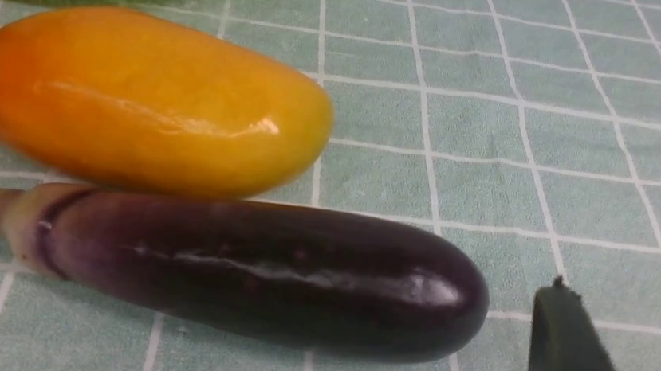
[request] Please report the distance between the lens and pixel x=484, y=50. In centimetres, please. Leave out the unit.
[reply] 36.5
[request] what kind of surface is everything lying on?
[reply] it's a pale green cloth with a white grid pattern.
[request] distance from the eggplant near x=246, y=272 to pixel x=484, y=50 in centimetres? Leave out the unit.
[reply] 21.5
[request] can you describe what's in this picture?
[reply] a shiny dark purple eggplant lies next to a yellow-orange fruit that looks like a mango or papaya on a green and white checked cloth, with a bit of something green at the top edge and a dark object poking in at the bottom right.
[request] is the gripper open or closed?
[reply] can't tell from this view
